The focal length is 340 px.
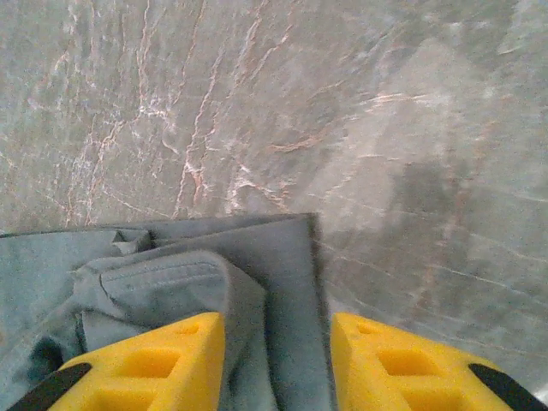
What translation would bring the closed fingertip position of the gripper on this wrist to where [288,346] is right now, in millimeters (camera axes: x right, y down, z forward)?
(5, 26, 49)

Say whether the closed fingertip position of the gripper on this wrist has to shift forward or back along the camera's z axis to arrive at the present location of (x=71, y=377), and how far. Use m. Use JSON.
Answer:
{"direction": "back", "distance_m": 0.033}

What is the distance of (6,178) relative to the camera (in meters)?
0.23

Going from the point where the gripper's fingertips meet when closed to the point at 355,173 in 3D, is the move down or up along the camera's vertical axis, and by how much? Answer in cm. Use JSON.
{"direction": "up", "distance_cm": 4.7}

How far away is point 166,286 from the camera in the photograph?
0.505 feet

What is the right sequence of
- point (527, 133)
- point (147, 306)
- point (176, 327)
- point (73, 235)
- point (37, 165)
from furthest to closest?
point (37, 165) → point (73, 235) → point (147, 306) → point (527, 133) → point (176, 327)

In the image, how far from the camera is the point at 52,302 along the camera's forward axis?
0.20m

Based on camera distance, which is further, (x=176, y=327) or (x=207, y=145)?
(x=207, y=145)

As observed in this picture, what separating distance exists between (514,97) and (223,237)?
0.12 metres

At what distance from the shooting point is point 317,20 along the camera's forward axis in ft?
0.46

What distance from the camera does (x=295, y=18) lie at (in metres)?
0.14

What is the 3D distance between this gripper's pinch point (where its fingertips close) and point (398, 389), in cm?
4.1

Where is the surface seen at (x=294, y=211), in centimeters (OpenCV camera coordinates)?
(0.7, 0.4, 14.8)

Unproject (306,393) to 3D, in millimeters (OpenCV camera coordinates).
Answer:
(12, 83, 144)

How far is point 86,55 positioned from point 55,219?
10.4 cm

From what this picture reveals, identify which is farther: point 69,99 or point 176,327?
point 69,99

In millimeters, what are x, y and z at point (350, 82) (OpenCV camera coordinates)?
(30, -49, 136)

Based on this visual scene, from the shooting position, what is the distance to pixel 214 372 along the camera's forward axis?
0.08m

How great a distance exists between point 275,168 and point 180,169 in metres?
0.05

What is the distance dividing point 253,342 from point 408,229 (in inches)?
2.93

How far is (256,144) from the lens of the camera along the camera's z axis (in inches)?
6.07

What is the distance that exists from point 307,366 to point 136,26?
19.2 centimetres

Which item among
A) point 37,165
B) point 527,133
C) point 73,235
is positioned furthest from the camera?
point 37,165

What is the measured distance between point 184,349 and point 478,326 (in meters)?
0.11

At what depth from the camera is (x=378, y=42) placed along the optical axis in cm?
13.1

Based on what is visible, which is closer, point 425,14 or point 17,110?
point 425,14

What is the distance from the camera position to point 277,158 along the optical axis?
150 millimetres
